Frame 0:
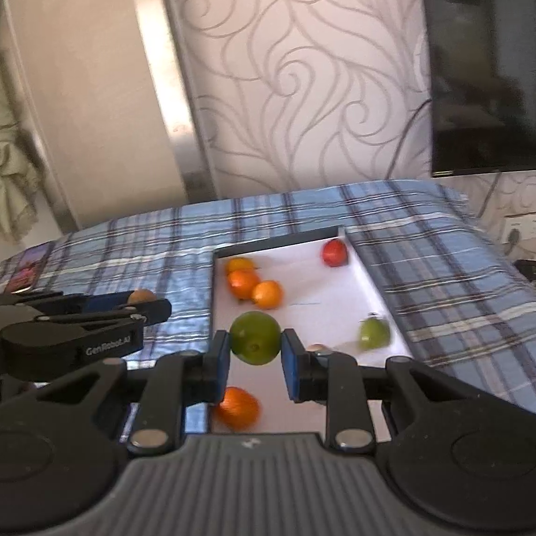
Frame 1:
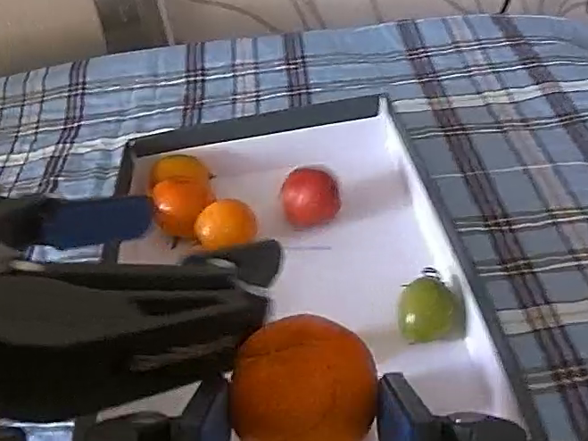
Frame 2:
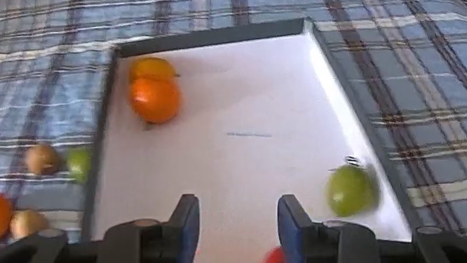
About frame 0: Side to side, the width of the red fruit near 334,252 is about 3.6 centimetres.
